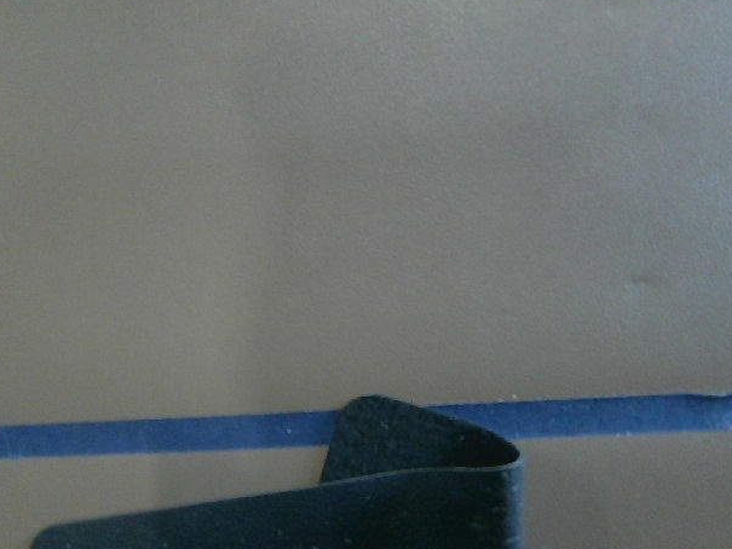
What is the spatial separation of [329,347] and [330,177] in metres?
0.050

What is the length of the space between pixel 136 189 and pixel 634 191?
5.73 inches

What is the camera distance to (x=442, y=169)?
0.525 ft

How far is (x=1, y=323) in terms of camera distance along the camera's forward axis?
6.95 inches

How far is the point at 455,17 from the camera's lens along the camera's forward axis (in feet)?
0.530

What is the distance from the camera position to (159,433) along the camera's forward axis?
0.168 metres

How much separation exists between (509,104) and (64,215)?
13.9 centimetres

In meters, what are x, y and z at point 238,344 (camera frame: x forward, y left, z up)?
(0.166, 0.038, -0.021)

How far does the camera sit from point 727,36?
0.151 meters

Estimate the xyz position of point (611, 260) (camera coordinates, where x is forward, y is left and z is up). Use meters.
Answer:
(0.153, -0.067, 0.004)

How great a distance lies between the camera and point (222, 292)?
0.549 feet

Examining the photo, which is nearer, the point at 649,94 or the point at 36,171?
the point at 649,94

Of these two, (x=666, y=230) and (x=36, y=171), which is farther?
(x=36, y=171)

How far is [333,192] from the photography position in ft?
0.538

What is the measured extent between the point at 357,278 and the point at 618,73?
0.305 ft

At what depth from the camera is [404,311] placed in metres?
0.160

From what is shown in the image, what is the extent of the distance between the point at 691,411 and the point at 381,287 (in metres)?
0.090

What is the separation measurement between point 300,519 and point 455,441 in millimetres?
43

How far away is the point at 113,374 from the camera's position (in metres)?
0.171

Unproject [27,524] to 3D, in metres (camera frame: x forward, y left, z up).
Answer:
(0.173, 0.105, -0.077)

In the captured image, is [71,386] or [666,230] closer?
[666,230]
